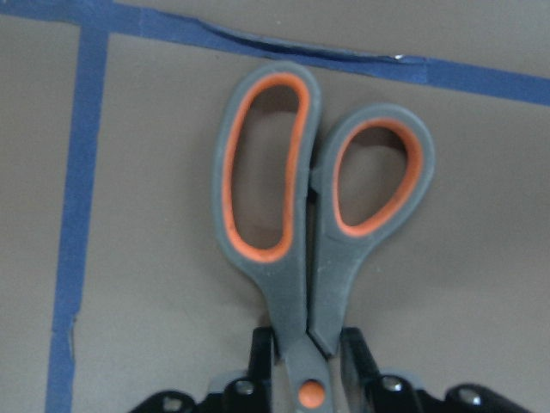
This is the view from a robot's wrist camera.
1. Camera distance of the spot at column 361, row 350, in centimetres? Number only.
13.7
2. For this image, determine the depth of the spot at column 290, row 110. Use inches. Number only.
5.7
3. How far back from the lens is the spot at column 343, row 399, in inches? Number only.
6.4
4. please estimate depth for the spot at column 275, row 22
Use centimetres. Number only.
14.1
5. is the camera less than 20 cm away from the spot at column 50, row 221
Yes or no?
yes
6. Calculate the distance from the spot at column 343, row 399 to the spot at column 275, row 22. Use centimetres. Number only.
14.8
